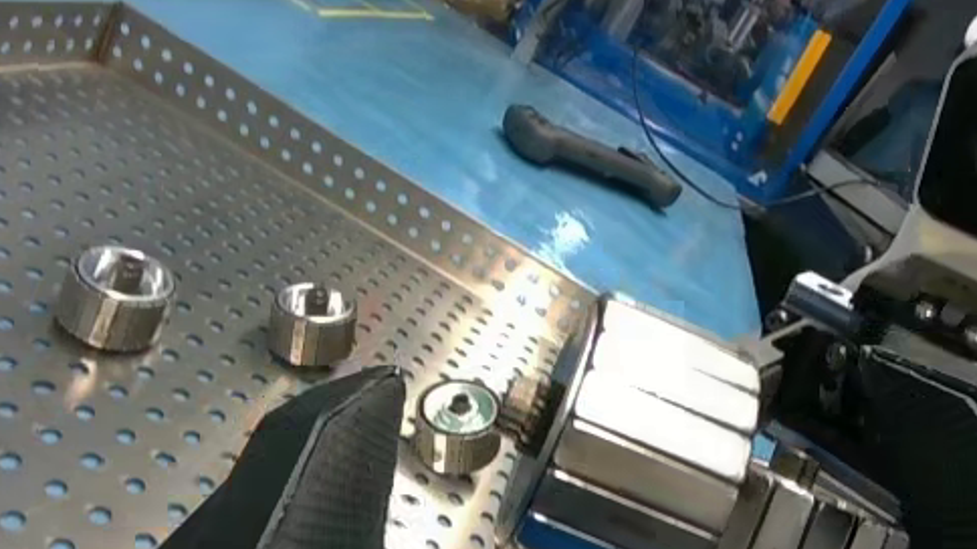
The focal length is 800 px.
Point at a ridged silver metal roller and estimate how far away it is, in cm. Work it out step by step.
Pixel: (118, 293)
Opposite edges: (95, 348), (134, 250)
Size in the image = √((134 − 95)² + (348 − 250)²) = 105 px
Physical size ≈ 3.9 cm
Distance = focal length × physical size / size in the image = 800 × 3.9 / 105 = 29.7 cm
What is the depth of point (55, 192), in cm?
34.9
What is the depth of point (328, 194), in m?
0.490
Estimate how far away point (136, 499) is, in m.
0.243
